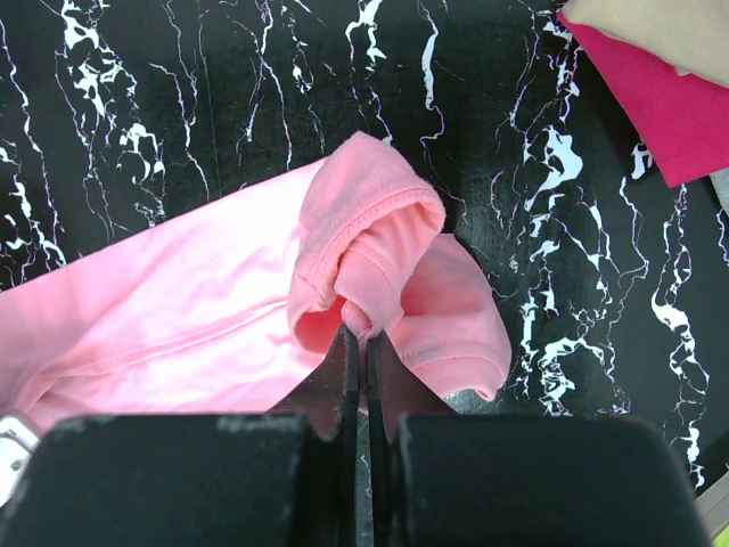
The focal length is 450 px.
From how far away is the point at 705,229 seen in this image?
0.306 m

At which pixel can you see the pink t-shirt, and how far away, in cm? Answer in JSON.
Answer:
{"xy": [193, 308], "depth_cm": 35.2}

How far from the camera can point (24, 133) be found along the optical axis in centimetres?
35.5

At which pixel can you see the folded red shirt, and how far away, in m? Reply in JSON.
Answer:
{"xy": [673, 115], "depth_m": 0.259}

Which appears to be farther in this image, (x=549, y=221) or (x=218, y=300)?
(x=218, y=300)

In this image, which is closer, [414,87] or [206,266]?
[414,87]

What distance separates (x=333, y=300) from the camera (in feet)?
0.509

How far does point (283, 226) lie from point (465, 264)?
0.140 meters

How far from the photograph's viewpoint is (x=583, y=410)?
0.347 meters

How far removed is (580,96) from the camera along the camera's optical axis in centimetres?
29.7

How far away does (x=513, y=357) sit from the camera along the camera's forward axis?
0.344 metres

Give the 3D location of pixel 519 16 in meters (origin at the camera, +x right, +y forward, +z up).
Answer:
(0.099, 0.291, 0.172)

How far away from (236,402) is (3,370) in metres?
0.183

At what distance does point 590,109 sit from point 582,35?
52 millimetres

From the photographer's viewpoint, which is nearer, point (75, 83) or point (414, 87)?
point (414, 87)

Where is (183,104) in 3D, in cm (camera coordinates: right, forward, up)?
(-13.9, 33.3, 13.1)

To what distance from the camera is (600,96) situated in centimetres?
29.5

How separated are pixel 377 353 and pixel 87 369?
343mm

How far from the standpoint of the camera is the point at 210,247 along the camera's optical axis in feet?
1.142
